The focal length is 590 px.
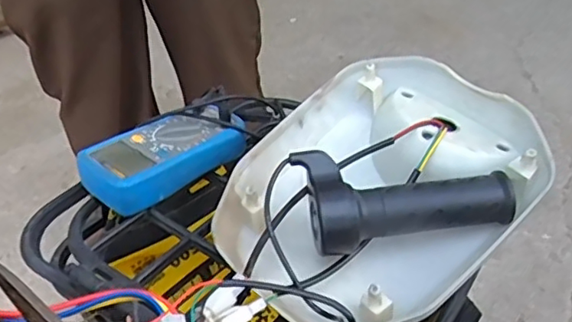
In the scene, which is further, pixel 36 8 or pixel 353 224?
pixel 36 8

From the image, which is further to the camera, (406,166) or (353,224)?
(406,166)

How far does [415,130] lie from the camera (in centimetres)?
43.8

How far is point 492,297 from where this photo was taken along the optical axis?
3.494 feet

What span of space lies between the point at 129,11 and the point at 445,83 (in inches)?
19.05

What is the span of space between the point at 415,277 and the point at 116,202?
0.732 ft

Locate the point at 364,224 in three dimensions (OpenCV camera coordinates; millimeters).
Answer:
(51, 41, 386)

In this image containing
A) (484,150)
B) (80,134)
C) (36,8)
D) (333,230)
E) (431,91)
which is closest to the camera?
(333,230)

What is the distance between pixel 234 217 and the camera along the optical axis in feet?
1.355

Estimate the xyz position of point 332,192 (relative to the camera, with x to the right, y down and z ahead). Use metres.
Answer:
(0.031, 0.021, 0.388)

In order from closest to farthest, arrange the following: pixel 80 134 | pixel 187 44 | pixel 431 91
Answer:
pixel 431 91
pixel 187 44
pixel 80 134

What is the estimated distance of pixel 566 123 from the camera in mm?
1428

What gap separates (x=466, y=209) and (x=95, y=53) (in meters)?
0.581

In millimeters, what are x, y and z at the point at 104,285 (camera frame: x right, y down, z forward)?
(-119, 82, 391)

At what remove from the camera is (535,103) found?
5.114 feet

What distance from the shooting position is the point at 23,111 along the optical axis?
1.644m

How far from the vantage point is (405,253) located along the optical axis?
1.374 feet

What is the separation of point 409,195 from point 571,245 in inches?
35.34

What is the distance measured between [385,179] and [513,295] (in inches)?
28.51

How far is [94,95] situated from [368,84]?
0.511 meters

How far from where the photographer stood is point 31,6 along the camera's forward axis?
0.707 m

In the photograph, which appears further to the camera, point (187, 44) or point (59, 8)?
point (187, 44)

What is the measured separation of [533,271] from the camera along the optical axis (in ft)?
3.637
